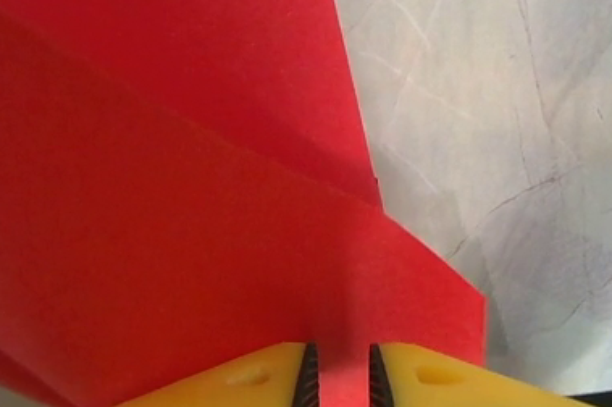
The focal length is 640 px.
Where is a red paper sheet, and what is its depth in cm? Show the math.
Pixel: (118, 246)
Edge pixels: (24, 365), (166, 112)
Apparent size = √((166 − 24)² + (365 − 112)²) = 290 px
True size ≈ 3.3 cm
Distance = focal length × true size / apparent size = 640 × 3.3 / 290 = 7.3 cm
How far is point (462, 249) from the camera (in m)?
0.132
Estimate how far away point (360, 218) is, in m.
0.102
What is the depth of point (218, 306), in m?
0.087
